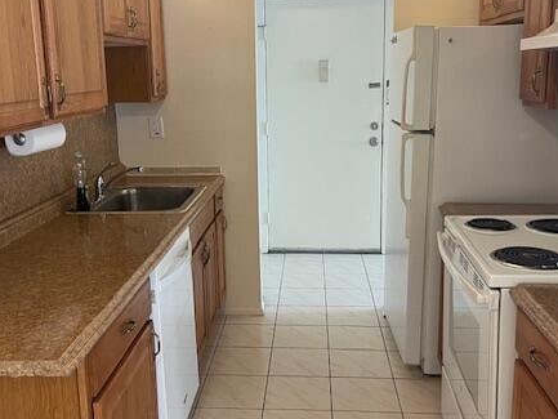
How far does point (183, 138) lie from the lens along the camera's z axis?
3603 mm

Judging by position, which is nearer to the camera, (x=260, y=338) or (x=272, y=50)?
(x=260, y=338)

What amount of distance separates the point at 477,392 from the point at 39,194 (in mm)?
1886

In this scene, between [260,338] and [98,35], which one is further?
[260,338]

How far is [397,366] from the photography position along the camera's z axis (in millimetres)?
3150

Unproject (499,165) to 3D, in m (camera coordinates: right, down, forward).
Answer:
(1.00, -0.20, 2.75)

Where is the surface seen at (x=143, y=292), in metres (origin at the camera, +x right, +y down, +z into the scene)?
(-0.45, 0.27, 1.98)

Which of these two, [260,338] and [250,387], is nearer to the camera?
[250,387]

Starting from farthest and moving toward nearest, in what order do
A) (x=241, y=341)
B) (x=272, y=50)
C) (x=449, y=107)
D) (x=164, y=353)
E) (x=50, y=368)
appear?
(x=272, y=50) > (x=241, y=341) > (x=449, y=107) > (x=164, y=353) > (x=50, y=368)

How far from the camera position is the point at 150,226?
242 cm

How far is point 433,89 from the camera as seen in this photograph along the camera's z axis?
2725 mm

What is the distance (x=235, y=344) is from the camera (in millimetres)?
3437

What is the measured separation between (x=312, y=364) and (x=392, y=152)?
1194mm

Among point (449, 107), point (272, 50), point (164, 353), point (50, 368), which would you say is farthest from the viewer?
point (272, 50)

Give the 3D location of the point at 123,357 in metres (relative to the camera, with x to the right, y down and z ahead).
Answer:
(-0.46, 0.44, 1.78)

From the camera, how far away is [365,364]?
10.5 ft

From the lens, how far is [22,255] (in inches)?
81.9

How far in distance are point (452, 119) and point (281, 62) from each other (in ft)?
7.28

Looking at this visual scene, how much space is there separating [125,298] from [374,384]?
5.43 ft

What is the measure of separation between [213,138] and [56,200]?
117 cm

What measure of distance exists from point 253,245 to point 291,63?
1.66 metres

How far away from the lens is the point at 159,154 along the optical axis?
3622 mm

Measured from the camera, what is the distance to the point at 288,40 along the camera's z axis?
462cm
